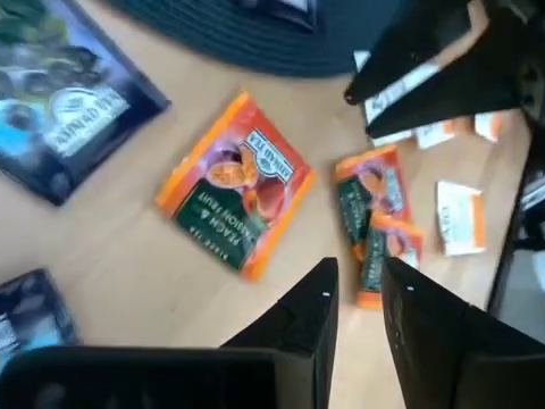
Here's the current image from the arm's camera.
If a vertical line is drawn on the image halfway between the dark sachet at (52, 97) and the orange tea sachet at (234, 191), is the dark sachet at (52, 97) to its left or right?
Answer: left
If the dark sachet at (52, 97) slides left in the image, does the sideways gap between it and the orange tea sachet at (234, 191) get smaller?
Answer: no
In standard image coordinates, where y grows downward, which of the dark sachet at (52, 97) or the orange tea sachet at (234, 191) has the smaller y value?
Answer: the dark sachet
